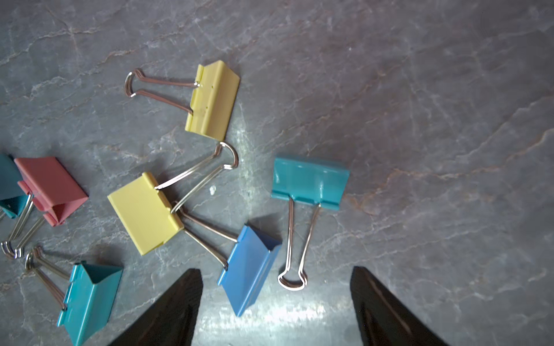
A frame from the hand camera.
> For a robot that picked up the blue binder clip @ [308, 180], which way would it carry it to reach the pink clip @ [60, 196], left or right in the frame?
left
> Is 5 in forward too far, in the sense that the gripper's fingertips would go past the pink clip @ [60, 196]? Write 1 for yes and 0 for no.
1
